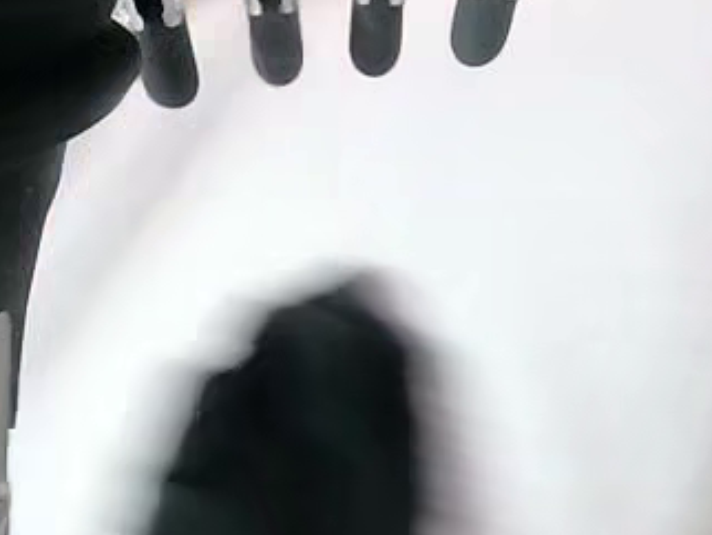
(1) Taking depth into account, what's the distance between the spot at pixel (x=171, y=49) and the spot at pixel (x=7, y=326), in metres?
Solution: 0.094 m
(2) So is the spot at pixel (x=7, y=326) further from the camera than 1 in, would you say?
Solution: Yes
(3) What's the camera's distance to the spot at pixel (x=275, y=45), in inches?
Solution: 6.8 in
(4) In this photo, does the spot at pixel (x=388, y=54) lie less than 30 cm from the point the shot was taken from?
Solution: Yes
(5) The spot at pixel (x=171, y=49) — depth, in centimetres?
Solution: 14.7 cm
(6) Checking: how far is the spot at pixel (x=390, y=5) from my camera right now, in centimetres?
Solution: 16.7 cm
